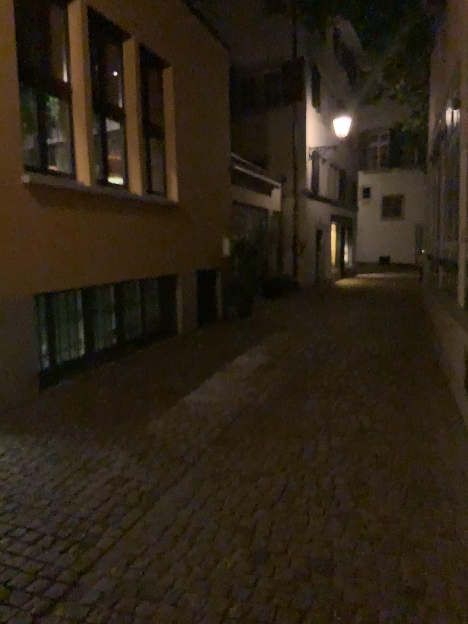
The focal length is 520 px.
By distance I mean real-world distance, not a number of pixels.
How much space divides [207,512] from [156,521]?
29cm

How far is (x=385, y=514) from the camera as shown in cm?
284

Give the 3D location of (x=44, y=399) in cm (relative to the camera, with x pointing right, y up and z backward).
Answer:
(-176, -88, -488)

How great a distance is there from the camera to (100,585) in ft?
7.81

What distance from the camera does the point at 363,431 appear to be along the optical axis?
4039 millimetres

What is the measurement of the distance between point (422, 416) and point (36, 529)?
9.88 feet

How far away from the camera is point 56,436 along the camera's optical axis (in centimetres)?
406

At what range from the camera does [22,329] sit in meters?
4.89

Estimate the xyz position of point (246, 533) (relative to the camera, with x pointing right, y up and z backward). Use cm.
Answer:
(7, -118, -272)

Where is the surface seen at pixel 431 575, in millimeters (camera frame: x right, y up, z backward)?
(878, -1195, -2322)

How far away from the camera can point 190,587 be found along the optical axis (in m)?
2.33

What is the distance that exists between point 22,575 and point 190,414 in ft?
7.38

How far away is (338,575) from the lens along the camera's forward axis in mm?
2355

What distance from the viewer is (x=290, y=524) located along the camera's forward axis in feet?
9.14

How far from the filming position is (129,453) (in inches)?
148

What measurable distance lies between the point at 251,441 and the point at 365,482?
1015 millimetres
